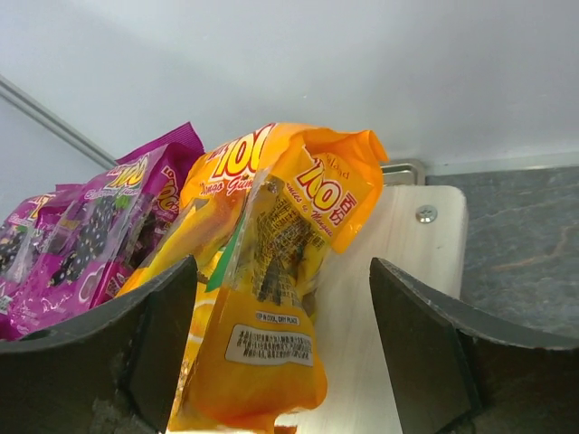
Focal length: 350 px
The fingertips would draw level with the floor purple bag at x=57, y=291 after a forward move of 4.5 cm.
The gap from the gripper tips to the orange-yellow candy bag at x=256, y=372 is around 4.2 cm.
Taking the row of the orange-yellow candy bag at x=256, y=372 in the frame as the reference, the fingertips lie above it.
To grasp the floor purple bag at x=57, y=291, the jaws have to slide left.
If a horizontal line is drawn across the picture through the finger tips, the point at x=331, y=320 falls below it.
